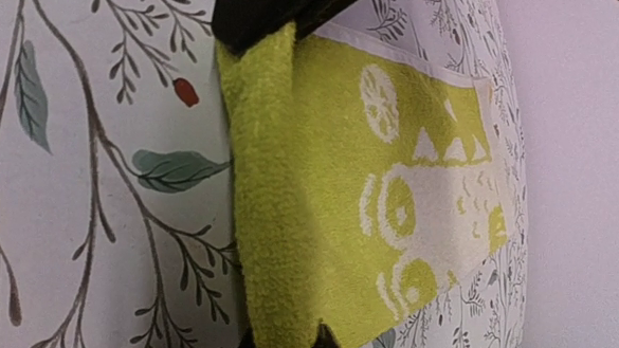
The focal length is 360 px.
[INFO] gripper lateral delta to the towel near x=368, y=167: 0.033m to the right.
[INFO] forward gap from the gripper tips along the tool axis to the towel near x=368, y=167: 0.061m.
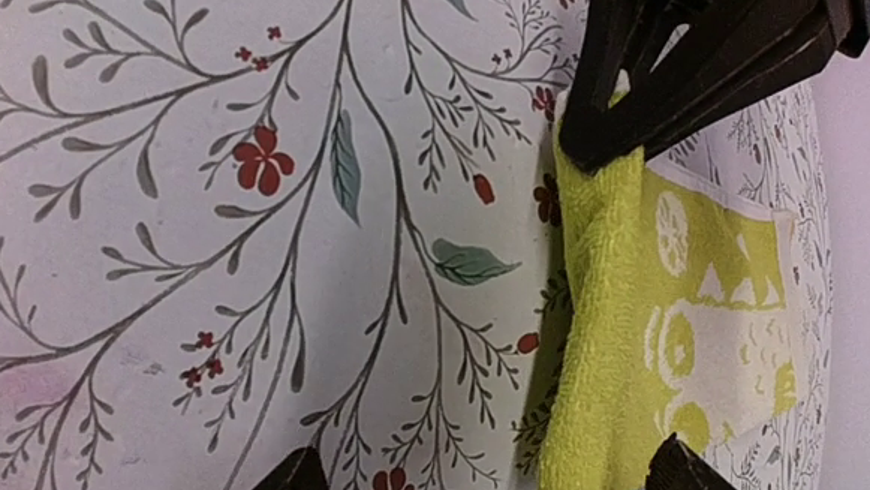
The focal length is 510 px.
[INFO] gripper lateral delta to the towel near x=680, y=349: 0.081m to the right.
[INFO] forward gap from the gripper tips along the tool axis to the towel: 0.090m.
